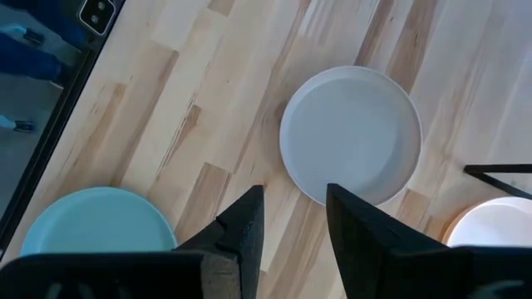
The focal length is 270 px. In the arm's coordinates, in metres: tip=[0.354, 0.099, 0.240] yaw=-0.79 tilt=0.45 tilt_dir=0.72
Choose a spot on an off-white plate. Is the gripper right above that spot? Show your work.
Off-white plate: at (350, 137)
Going straight down, the gripper lands at: (272, 180)
Offset right in the picture ≈ 0.104 m
Offset up in the picture ≈ 0.058 m
Picture right, in the arm's axes = (cos(yaw), sin(yaw)) = (cos(-0.79), sin(-0.79)) = (0.704, -0.710)
Picture up, in the arm's axes = (-sin(yaw), cos(yaw)) = (0.710, 0.704)
Move = offset right * picture right + offset up * picture up = 0.104 * (0.704, -0.710) + 0.058 * (0.710, 0.704) = (0.114, -0.033) m
Target = tip + move = (0.354, 0.099) + (0.114, -0.033) = (0.468, 0.066) m
Distance to move = sqrt(0.114^2 + (-0.033)^2) = 0.119 m
Lined up (within 0.02 m)? 0.119 >= 0.02, so no
